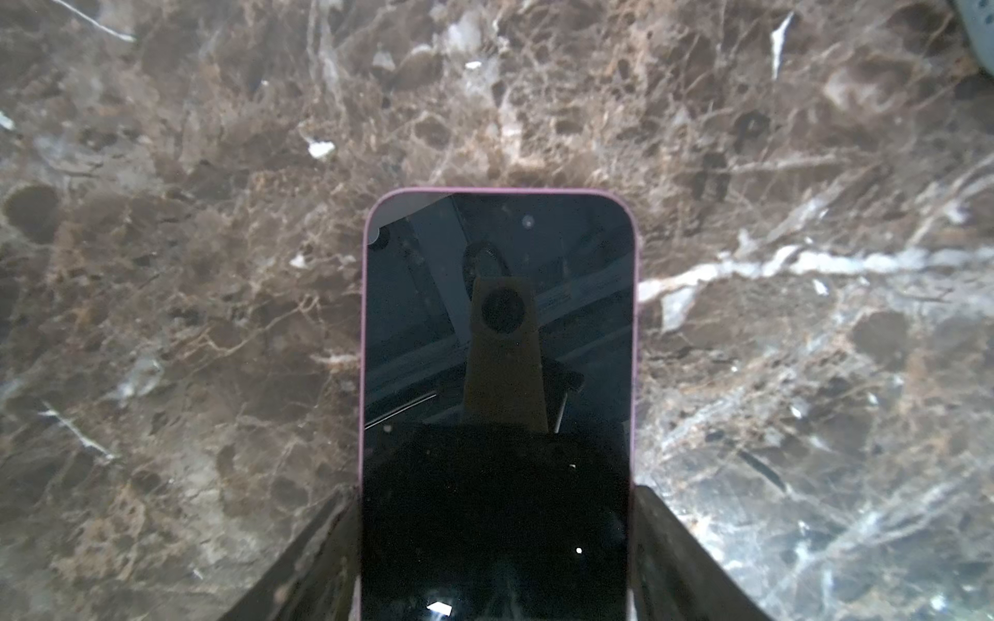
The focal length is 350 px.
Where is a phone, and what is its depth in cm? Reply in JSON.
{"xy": [497, 376], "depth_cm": 9.3}
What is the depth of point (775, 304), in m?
0.099
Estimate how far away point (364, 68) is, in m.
0.101
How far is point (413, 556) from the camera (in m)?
0.093
